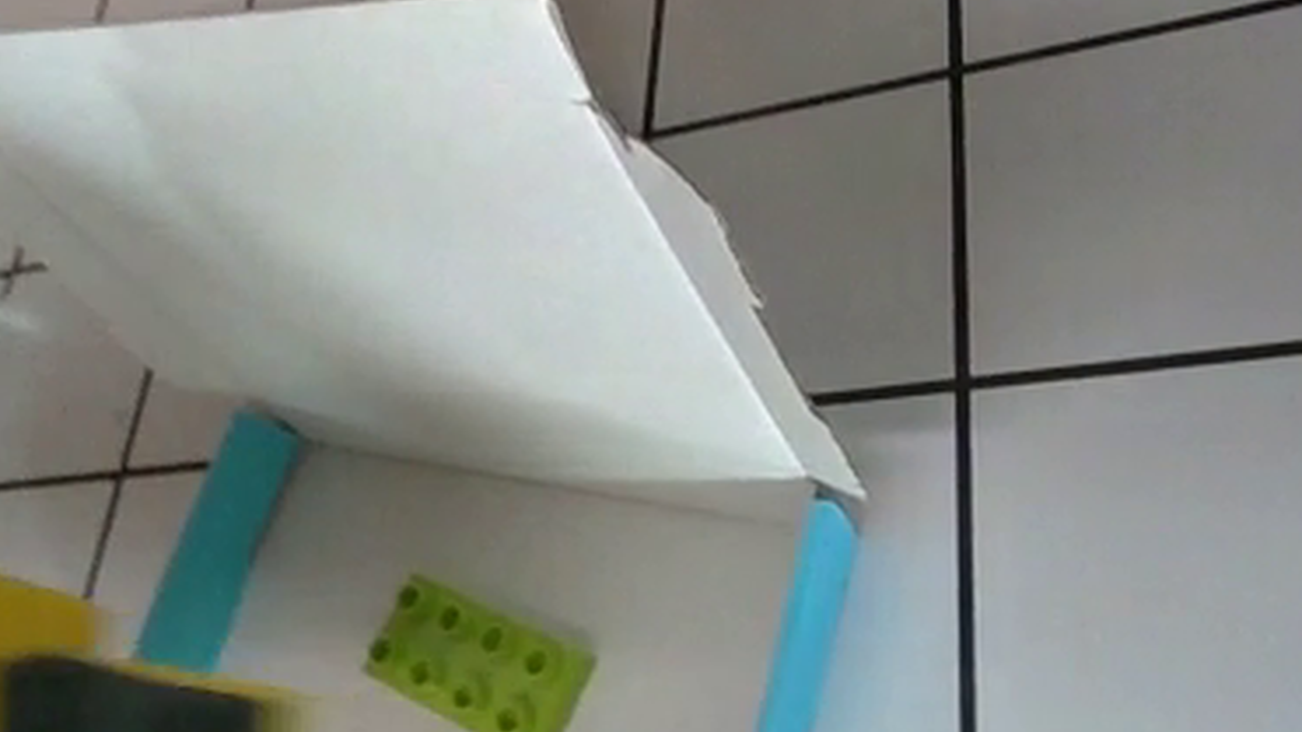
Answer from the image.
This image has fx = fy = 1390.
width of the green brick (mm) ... 31
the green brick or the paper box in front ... paper box
